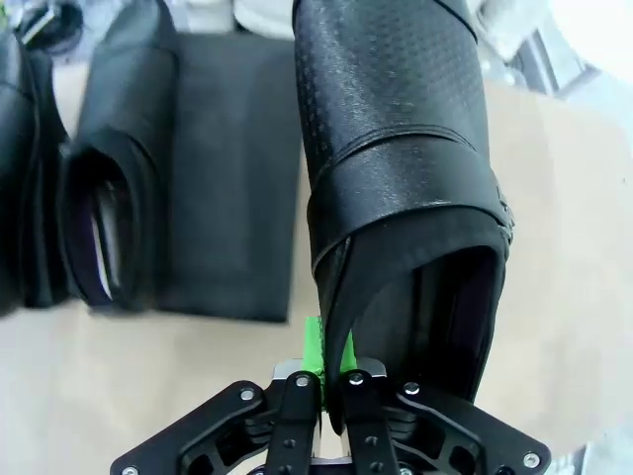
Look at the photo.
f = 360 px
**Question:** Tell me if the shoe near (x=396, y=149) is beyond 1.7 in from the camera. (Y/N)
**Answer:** Y

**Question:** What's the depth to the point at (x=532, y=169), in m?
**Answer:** It's about 0.458 m away.

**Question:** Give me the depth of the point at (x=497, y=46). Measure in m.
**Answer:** Somewhere near 0.480 m.

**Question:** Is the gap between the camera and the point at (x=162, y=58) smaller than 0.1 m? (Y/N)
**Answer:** N

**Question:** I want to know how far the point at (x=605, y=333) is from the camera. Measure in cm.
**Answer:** About 43.8 cm.

